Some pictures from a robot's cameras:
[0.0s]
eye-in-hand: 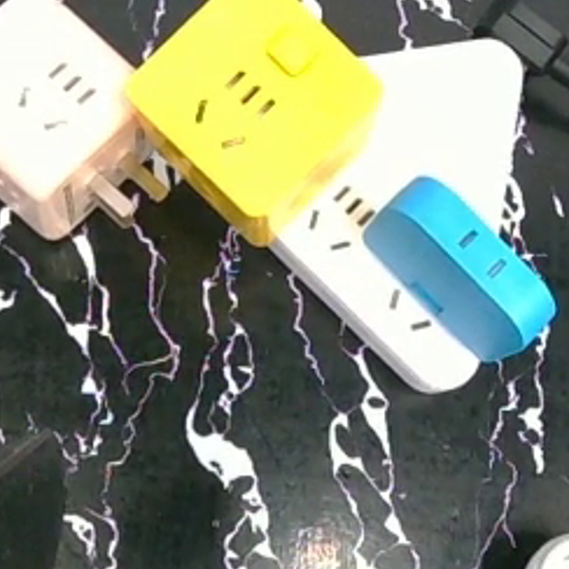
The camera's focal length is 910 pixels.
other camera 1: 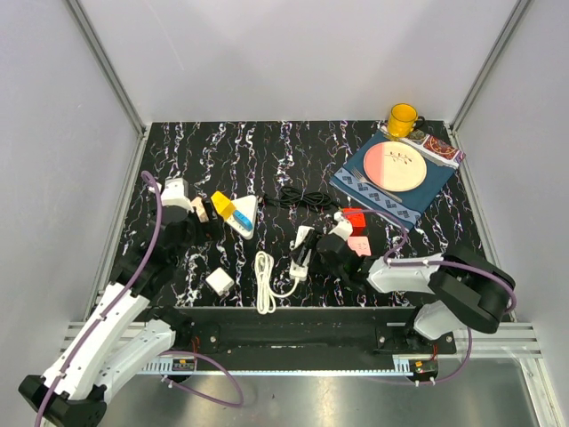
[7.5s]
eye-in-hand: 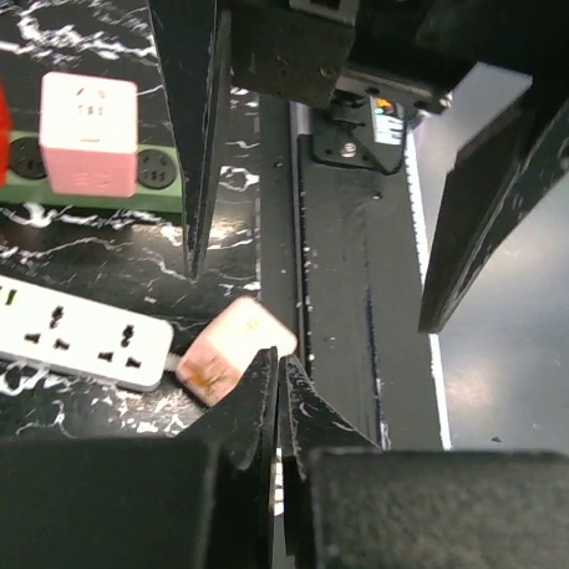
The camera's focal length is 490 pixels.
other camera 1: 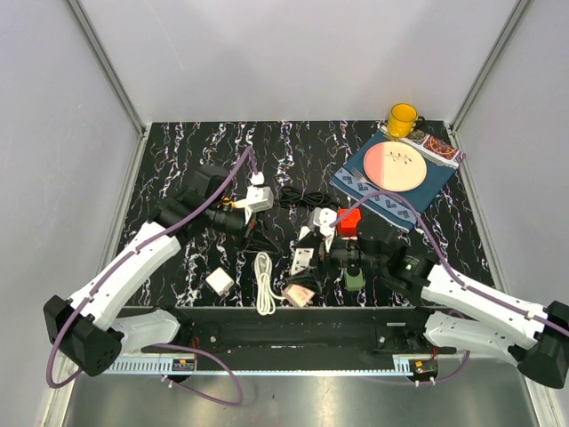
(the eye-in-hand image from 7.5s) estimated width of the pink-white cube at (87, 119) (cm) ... 6.1
